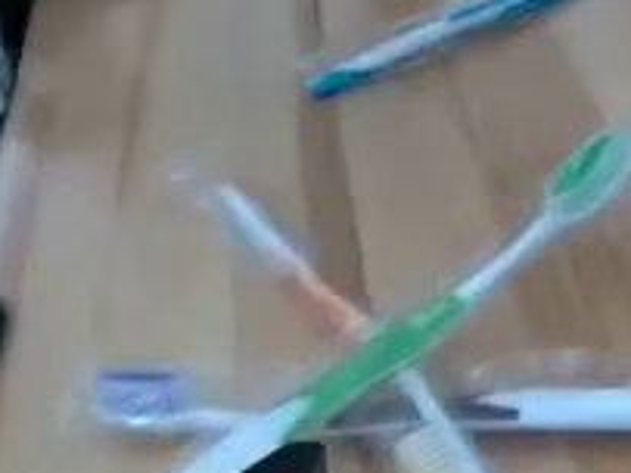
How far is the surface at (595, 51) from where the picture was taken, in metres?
0.370 metres

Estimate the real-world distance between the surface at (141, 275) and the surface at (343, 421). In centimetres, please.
11.4 centimetres

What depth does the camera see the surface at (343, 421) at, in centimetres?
26.8 centimetres

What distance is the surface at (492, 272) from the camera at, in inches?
10.8 inches

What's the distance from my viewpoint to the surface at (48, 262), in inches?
14.7 inches

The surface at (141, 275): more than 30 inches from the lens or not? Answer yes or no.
No

